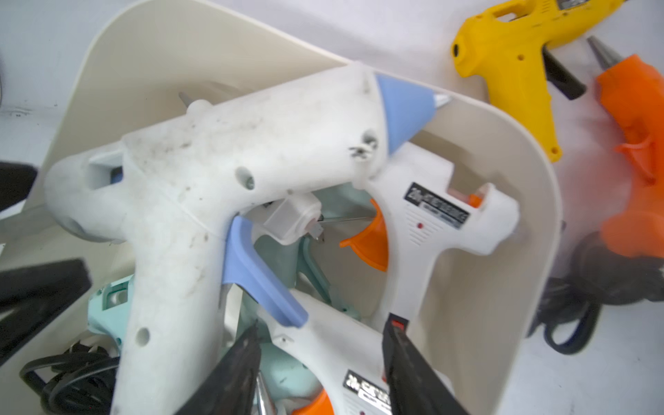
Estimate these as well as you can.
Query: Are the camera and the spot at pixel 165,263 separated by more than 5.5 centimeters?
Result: yes
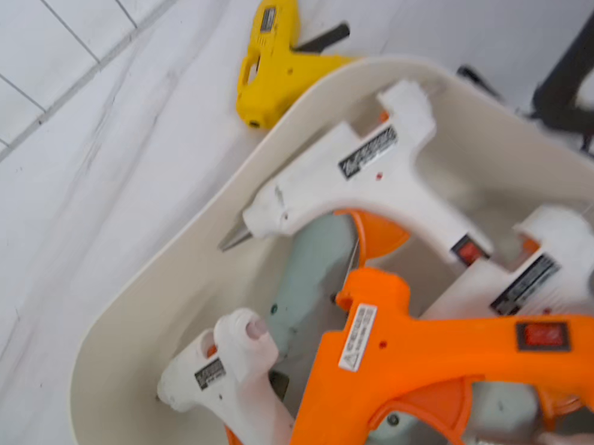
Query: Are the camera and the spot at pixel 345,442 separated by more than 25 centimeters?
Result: no
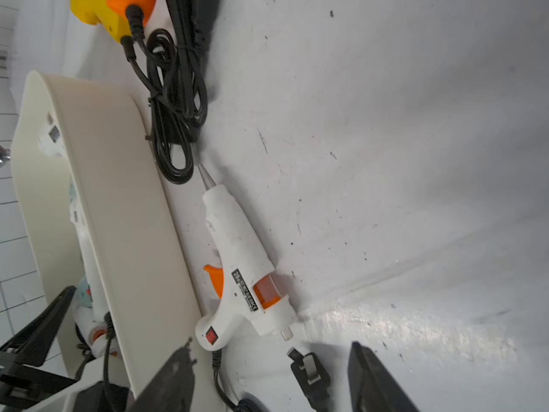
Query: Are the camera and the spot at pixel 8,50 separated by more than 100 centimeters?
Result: no
